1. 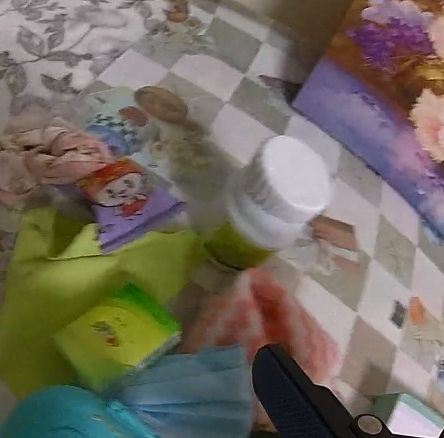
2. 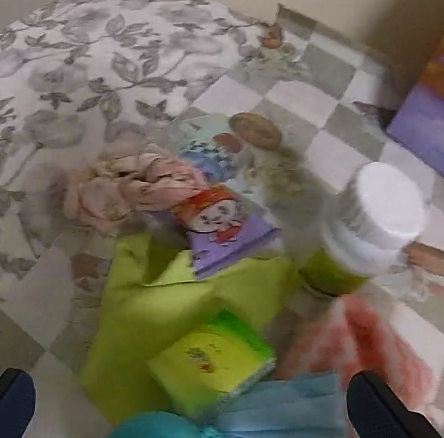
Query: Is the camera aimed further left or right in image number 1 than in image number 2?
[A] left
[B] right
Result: [B]
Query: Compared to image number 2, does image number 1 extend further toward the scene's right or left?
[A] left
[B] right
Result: [B]
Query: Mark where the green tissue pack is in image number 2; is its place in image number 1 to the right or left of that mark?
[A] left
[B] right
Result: [A]
